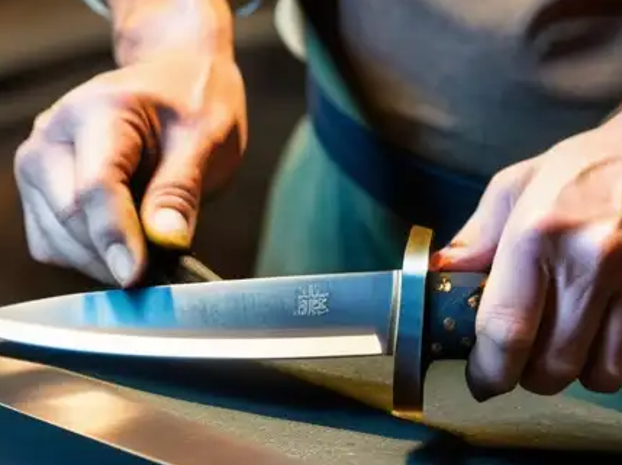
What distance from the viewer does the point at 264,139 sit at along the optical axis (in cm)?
327

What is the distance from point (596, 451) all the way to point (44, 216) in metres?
0.42

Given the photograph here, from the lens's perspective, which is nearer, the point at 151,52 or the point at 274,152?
the point at 151,52

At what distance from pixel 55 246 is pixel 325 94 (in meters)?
0.40

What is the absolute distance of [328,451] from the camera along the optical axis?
3.92 ft

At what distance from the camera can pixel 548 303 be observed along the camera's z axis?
1186 millimetres

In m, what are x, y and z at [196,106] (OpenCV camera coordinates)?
(-0.08, -0.09, 1.42)

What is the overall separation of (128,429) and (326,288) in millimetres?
177

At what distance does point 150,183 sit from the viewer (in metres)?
1.34

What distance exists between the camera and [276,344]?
3.92ft

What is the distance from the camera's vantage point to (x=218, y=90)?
1.44 m

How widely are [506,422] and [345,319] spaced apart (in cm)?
16

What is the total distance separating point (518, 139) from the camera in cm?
152

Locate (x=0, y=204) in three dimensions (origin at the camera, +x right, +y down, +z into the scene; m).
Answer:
(-0.45, -0.04, 2.80)

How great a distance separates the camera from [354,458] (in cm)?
118

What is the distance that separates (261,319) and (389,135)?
1.49 ft

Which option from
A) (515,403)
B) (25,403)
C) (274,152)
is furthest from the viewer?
(274,152)

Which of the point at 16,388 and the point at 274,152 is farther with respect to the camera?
the point at 274,152

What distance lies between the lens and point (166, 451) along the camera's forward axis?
1025 mm

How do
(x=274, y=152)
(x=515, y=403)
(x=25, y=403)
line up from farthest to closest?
(x=274, y=152)
(x=515, y=403)
(x=25, y=403)

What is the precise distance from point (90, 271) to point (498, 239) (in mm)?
291

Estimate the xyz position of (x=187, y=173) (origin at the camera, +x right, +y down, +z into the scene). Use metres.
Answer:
(-0.09, -0.04, 1.34)
